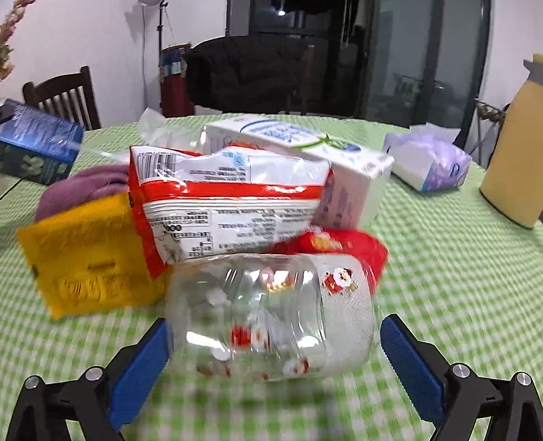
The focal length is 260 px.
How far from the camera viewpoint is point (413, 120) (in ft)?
6.46

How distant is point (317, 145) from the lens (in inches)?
8.80

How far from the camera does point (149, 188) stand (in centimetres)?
11.0

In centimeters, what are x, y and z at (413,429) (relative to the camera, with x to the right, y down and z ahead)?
(8.1, 11.7, 9.3)

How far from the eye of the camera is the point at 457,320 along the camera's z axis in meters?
0.15

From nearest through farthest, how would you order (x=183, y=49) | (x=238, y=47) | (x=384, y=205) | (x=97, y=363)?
1. (x=97, y=363)
2. (x=384, y=205)
3. (x=238, y=47)
4. (x=183, y=49)

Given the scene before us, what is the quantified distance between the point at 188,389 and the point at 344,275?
107 mm

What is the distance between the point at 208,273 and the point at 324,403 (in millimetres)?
96

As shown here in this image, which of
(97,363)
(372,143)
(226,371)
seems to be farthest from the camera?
(372,143)

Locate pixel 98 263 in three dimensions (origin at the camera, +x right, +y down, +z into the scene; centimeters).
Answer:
(-11.5, 2.6, 14.2)

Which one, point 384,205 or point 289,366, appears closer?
point 289,366

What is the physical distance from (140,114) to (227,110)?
102.3 cm

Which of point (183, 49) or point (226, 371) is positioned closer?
point (226, 371)

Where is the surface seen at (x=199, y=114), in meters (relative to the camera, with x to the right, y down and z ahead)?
(-0.521, -0.783, 1.727)

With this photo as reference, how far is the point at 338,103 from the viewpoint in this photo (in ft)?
10.34

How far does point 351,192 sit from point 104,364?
0.22 m

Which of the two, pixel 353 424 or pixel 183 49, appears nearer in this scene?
pixel 353 424

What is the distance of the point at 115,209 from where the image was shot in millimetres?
135

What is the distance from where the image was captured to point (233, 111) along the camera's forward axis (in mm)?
949

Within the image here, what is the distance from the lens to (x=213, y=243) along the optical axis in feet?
0.39

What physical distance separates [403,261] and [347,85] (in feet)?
11.04

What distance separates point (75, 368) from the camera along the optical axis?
0.368ft

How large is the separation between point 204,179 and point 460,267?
9.63 inches
